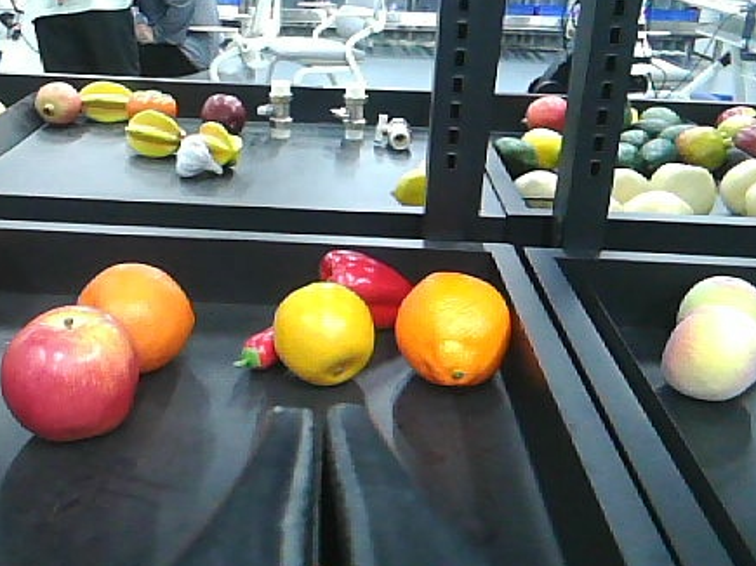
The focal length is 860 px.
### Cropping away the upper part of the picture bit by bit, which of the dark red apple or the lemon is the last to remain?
The lemon.

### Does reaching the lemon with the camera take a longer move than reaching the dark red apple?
No.

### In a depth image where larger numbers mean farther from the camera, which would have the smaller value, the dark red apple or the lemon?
The lemon.

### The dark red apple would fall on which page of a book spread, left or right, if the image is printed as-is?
Left.

